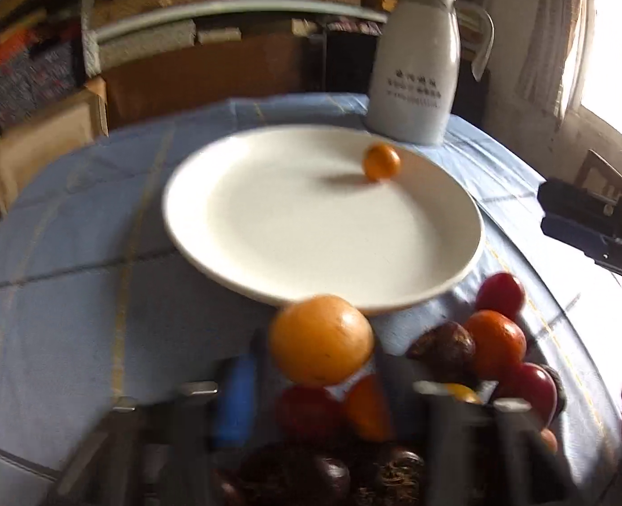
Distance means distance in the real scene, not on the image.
Distance, the point at (463, 92) to the point at (317, 464)? No need to be exact. Don't use digits.
sixty inches
Looking at this photo, what's the depth of the point at (170, 387)? No need to be exact. Don't use digits.
five inches
Which of the point at (463, 92) and the point at (452, 76) is at the greater distance from the camera?
the point at (463, 92)
Report the point-to-point distance between the point at (452, 76) and the point at (317, 378). No need to be exact. Don't use digits.
seventeen inches
